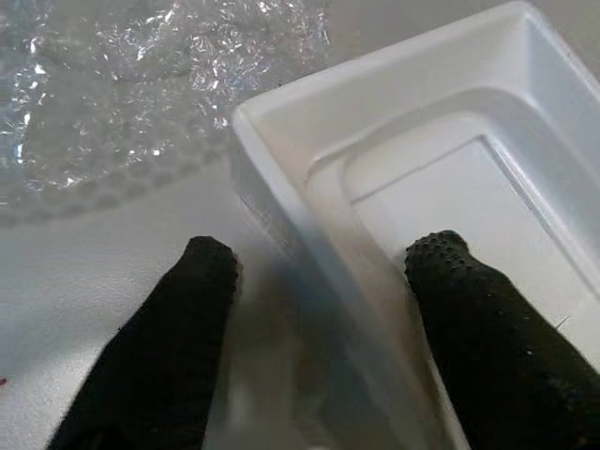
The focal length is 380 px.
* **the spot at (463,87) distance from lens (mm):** 132
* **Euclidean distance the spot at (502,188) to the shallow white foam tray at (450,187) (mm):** 21
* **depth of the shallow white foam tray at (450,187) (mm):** 133
